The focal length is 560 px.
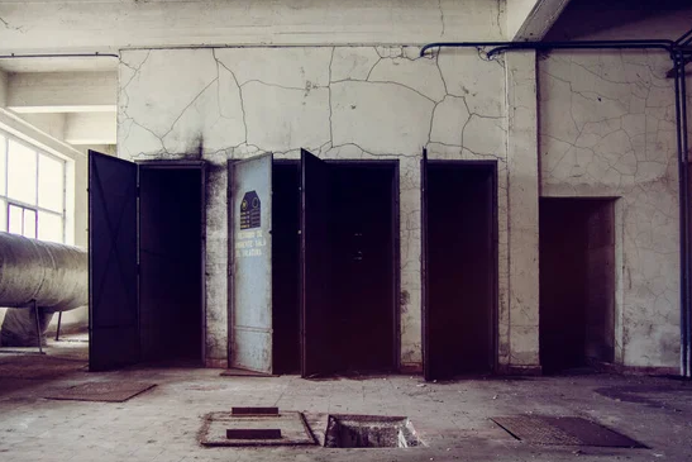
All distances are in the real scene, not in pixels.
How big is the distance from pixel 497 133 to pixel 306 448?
4559 millimetres

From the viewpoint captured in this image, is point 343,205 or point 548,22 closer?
point 548,22

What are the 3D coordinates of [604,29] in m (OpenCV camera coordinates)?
(3.11, -2.43, 6.71)

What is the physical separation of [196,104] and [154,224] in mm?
1714

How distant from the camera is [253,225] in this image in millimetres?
6448

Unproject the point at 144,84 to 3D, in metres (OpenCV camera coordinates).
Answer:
(-2.46, -1.79, 6.91)

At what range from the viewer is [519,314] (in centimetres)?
652

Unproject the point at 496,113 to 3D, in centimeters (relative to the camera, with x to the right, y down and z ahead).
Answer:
(182, -142, 673)

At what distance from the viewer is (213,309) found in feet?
22.1

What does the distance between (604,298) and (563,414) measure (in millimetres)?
2853

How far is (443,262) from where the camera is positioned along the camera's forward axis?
24.8ft

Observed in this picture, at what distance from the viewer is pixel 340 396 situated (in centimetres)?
511

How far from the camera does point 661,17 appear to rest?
665 centimetres

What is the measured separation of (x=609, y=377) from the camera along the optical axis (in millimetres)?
6270

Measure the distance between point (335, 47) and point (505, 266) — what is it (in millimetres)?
3324

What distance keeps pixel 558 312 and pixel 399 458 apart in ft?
16.4

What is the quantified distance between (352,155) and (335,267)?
1.50m

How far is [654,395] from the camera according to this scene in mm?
5263

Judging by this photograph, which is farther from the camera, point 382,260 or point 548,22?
point 382,260

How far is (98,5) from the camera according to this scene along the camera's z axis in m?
6.95
